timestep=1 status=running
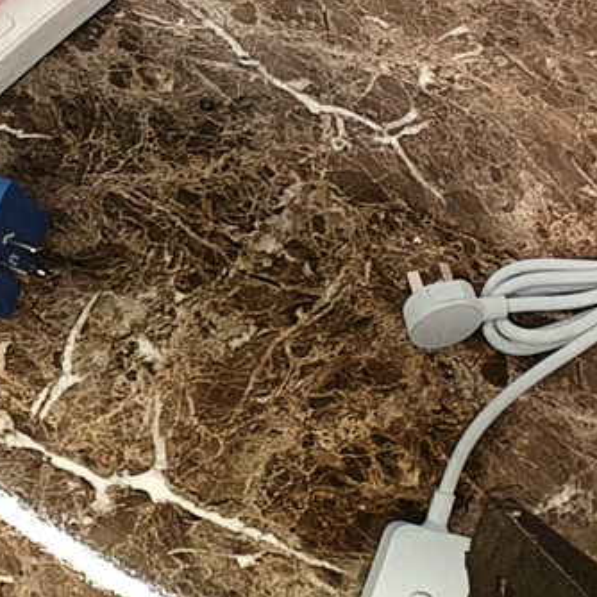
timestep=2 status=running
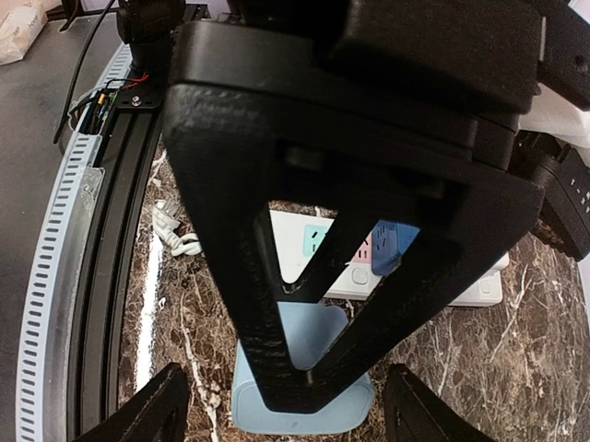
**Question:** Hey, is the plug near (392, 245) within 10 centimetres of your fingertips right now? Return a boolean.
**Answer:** false

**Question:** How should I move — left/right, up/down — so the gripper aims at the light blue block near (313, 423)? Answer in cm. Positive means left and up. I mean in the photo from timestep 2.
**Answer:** (-0.8, -0.6)

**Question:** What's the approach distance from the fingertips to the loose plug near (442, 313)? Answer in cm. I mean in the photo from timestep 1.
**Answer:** 15.9

